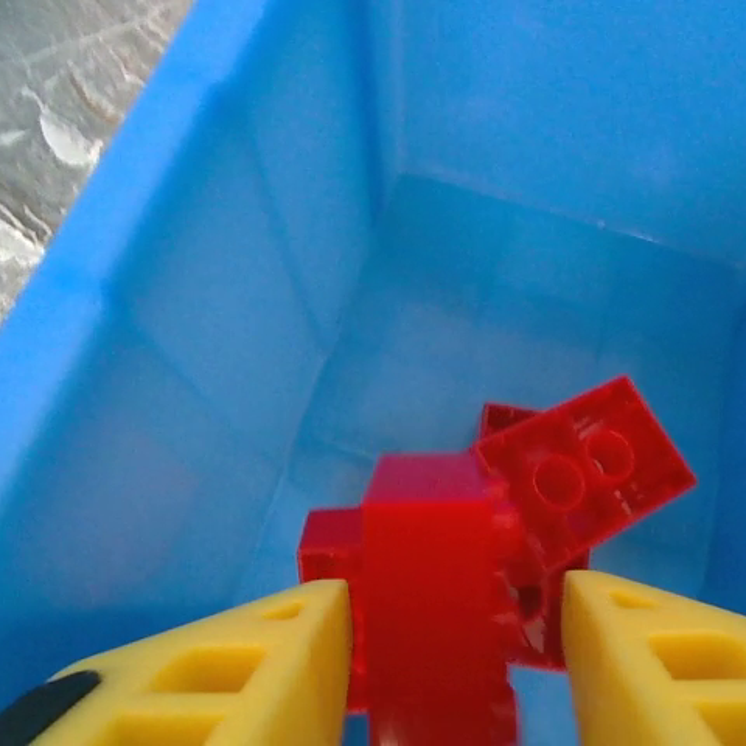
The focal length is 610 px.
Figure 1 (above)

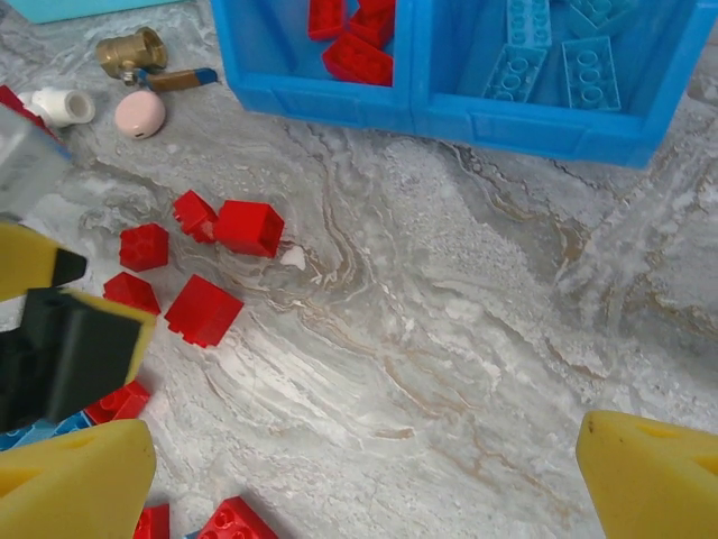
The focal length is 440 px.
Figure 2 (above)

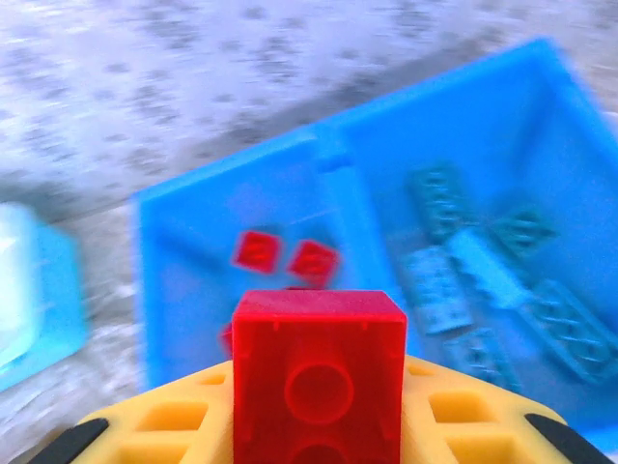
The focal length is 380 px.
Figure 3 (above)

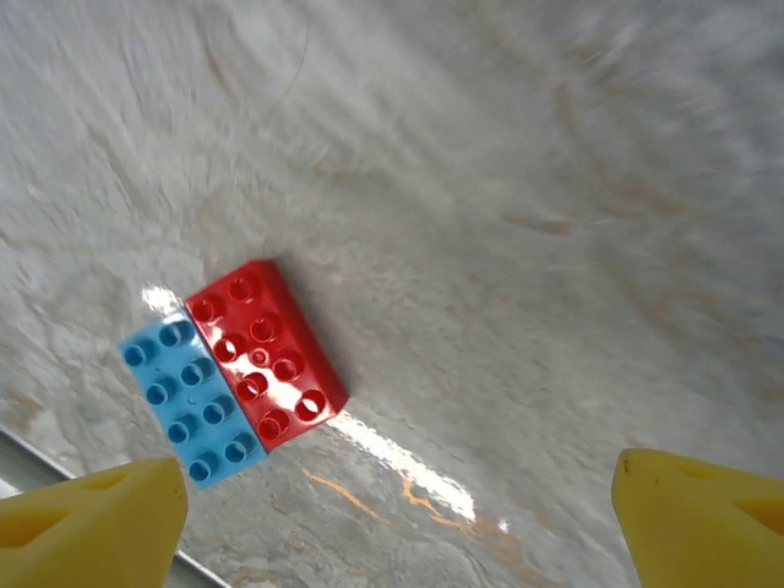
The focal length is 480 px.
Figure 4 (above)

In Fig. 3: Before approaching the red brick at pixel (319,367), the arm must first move 0.0 cm right and 2.3 cm up.
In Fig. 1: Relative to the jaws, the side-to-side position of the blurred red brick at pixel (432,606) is 0.3 cm left.
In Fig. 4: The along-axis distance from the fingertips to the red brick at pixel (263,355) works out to 7.7 cm.
